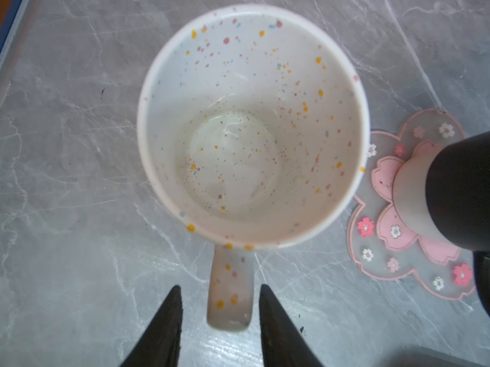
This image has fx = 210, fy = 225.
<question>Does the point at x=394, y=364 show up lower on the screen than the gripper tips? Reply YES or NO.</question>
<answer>YES</answer>
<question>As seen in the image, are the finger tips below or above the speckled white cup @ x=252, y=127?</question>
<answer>below</answer>
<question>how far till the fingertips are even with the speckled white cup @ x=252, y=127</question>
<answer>0.115 metres</answer>
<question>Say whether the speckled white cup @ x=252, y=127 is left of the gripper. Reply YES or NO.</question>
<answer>NO</answer>
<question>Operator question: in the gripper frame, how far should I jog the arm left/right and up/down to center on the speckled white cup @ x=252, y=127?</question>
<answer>right: 0.029 metres, up: 0.046 metres</answer>
